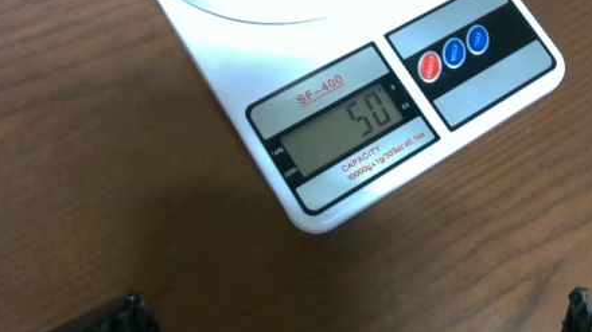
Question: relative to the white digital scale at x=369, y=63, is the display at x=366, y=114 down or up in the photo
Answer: down

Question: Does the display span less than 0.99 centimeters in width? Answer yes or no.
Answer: no

